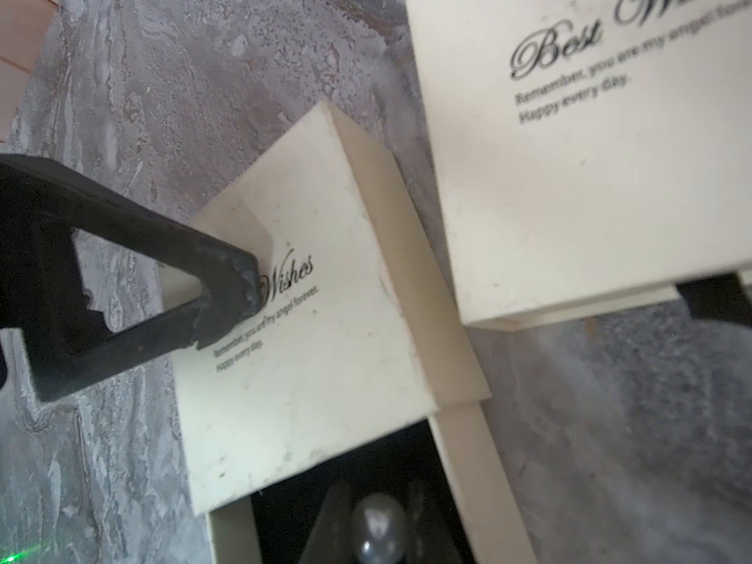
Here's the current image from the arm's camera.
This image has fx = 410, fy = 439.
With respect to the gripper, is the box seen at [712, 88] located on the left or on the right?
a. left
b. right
b. right
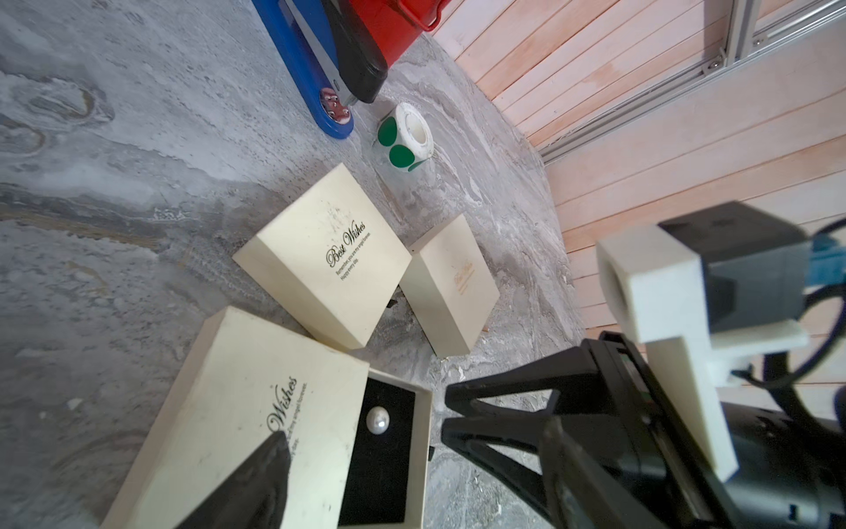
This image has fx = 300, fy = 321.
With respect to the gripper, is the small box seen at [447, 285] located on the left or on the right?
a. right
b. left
a. right
